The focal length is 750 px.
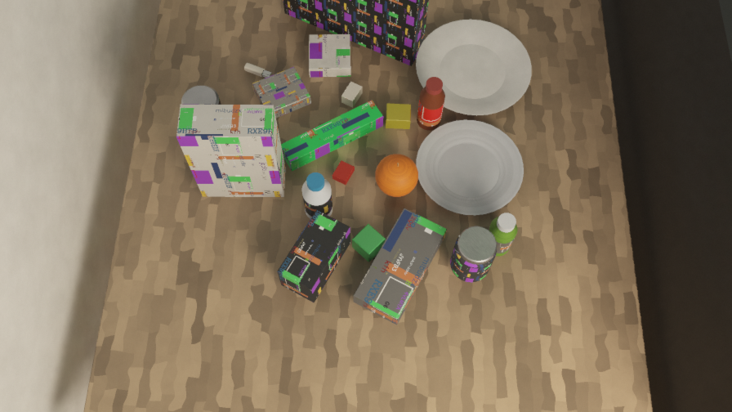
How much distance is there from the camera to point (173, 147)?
55.24 inches

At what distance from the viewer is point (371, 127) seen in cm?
140.7

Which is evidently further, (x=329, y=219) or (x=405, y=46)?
(x=405, y=46)

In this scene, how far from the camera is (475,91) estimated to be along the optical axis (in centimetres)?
145.6

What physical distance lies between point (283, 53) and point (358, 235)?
441mm

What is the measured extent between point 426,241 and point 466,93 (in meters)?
0.339

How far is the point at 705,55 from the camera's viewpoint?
1.114 metres

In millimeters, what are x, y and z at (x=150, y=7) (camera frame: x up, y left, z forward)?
(462, 502, 1738)

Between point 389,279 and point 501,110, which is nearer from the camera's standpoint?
point 389,279

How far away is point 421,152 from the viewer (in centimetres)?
138.3

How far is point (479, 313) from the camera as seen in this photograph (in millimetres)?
1272

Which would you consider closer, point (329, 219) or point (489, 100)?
point (329, 219)

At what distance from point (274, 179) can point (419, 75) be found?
368 millimetres

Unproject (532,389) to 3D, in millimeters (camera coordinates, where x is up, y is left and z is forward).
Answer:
(-300, -272, 1219)

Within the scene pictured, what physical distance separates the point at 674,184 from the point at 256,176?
27.31 inches

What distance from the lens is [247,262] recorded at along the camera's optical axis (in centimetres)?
130.8

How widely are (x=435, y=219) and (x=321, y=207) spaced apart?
0.689ft

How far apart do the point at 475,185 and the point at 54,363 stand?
0.798m

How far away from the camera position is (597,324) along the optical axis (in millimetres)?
1266

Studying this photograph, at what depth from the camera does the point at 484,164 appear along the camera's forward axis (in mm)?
1388

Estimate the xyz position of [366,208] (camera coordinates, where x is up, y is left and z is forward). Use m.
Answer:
(-0.005, -0.001, 1.353)
